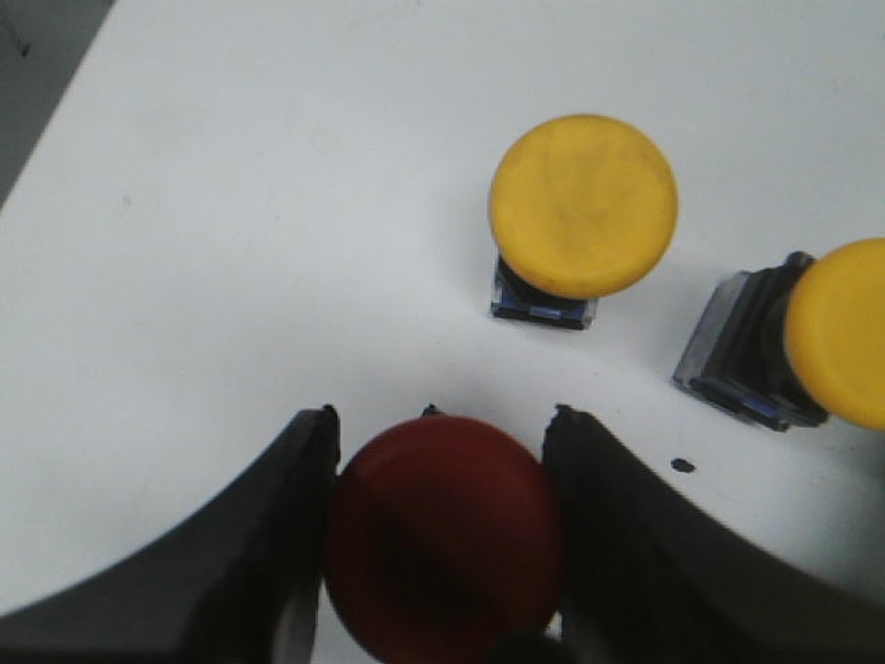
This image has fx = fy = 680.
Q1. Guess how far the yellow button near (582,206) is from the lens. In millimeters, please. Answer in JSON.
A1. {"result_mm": 137}

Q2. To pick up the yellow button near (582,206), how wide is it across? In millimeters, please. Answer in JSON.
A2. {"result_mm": 38}

